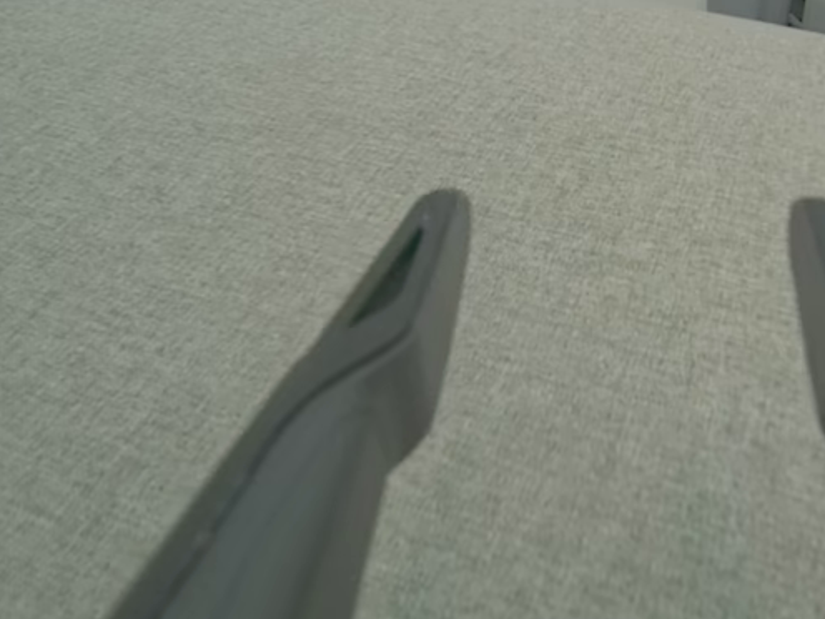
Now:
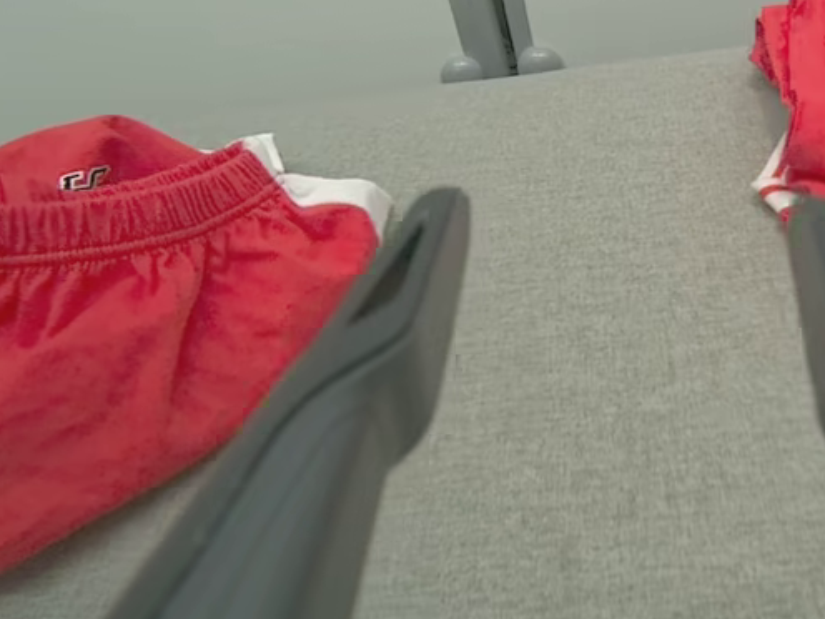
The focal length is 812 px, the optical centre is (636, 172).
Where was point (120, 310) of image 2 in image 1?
hidden
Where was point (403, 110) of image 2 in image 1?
[725, 62]
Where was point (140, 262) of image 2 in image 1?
hidden
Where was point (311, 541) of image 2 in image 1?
on the gripper
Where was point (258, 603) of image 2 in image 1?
on the gripper
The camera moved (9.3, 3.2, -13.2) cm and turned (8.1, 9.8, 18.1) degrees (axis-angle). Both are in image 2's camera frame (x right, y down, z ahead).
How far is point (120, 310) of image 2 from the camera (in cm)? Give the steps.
Match in image 1: hidden, so can't triangulate
Depth by eye ≈ 21.3 cm
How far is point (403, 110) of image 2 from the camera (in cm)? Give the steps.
Match in image 1: (725, 62)
Lens distortion: small
Corrected for the turn = (725, 62) rotated by (-8.1, -9.8, -18.1) degrees = (567, 176)
Disparity in x = 567 - 403 = 164 px
Pixels from centre = 567 - 636 = -69 px
Depth = (focal length * move right - pixels from centre * move ahead) / disparity = (812 * 9.3 - (-69) * (-13.2)) / 164 = (7551.6 - 910.8) / 164 = 6640.8 / 164 = 40.5 cm
